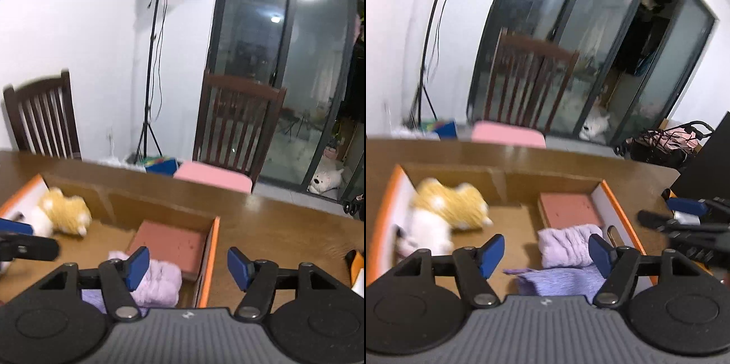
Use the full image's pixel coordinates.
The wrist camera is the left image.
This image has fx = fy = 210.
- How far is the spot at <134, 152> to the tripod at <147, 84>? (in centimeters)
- About 74.2 cm apart.
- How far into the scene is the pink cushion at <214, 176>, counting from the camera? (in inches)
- The pink cushion at <214, 176> sits about 39.6 in away.
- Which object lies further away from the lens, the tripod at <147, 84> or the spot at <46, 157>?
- The tripod at <147, 84> lies farther out.
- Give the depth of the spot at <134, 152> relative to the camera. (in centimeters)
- Maybe 197.1 cm.
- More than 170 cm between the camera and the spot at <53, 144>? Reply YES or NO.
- NO
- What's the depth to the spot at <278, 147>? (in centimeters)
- The camera is 181.3 cm from the spot at <278, 147>.
